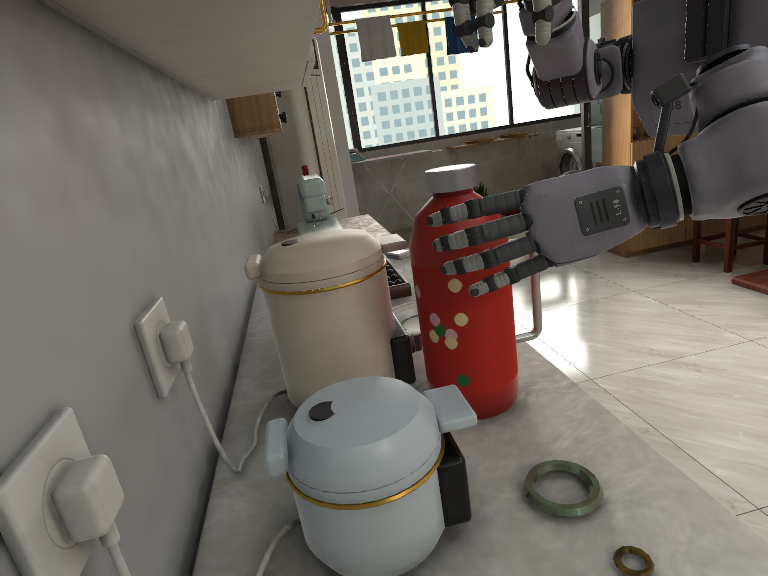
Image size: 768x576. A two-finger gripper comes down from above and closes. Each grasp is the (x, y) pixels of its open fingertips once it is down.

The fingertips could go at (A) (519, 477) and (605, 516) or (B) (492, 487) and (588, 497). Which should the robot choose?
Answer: A

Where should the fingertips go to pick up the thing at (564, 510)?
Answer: [[514, 487], [613, 496]]

